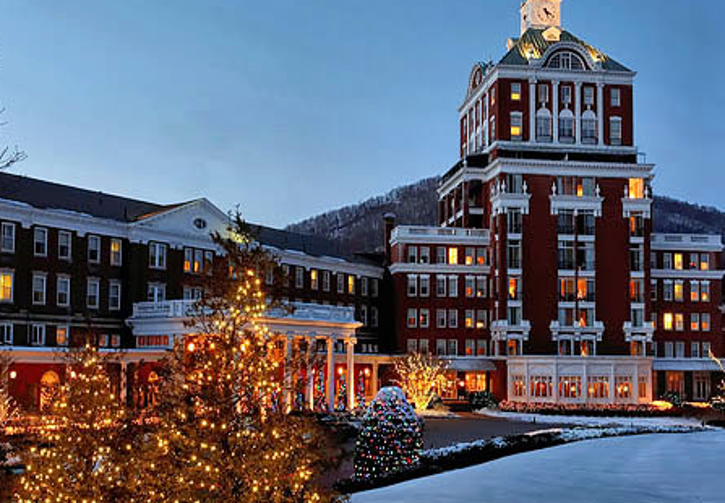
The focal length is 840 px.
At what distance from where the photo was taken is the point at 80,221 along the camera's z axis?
5080 centimetres

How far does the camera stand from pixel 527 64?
231 feet

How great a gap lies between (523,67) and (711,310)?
28335 mm

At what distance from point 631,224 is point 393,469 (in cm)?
5082

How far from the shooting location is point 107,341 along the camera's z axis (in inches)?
2053

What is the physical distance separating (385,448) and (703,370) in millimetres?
58363

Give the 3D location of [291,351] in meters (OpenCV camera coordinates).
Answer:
(-4.30, 6.02, 50.39)

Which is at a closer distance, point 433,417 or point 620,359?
point 433,417

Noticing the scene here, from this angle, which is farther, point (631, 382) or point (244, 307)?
point (631, 382)

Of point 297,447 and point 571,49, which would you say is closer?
point 297,447

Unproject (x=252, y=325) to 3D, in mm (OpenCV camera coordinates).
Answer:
(-1946, 1305, 14777)

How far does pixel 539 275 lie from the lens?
6786 cm

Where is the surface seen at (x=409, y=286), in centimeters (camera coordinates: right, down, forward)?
(406, 301, 7197)

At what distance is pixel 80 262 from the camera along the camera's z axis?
51.0m

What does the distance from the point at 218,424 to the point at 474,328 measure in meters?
59.7

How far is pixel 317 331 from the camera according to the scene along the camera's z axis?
51703mm

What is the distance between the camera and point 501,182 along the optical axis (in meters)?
67.8

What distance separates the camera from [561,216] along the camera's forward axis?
68116mm

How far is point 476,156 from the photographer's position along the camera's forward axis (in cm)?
7212

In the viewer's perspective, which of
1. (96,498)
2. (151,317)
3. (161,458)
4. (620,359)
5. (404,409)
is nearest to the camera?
(161,458)

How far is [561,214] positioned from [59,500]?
57.4 metres

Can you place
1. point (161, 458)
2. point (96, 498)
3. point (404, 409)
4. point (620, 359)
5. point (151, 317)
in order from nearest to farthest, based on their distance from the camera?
point (161, 458) → point (96, 498) → point (404, 409) → point (151, 317) → point (620, 359)

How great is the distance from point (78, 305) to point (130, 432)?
115 feet
